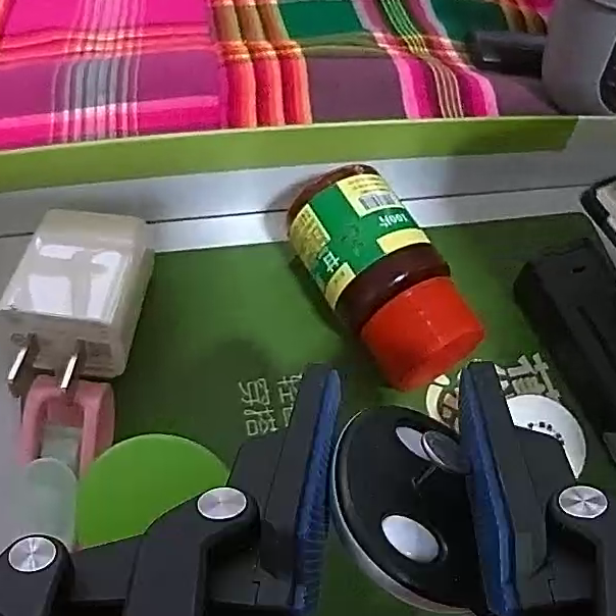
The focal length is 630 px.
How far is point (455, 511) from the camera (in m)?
0.107
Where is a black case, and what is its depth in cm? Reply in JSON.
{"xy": [598, 344], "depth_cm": 15.9}
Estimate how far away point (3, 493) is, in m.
0.120
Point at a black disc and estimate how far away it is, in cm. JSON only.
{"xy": [396, 507], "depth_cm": 10.3}
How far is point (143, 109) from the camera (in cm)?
20.7
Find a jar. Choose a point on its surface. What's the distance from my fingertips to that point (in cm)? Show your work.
Where the fingertips would meet: at (391, 384), depth ≈ 13.1 cm
Jar: at (370, 262), depth ≈ 15.1 cm
Ahead = object depth - fingertip depth = 15.1 - 13.1 = 2.0 cm
Right of the fingertips ≈ -0.5 cm
Down from the fingertips ≈ -2.5 cm
Total distance = √(ahead² + right² + down²) = √(2.0² + (-0.5)² + (-2.5)²) = 3.2 cm
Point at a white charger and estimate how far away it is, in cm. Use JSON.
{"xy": [80, 293], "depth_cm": 13.2}
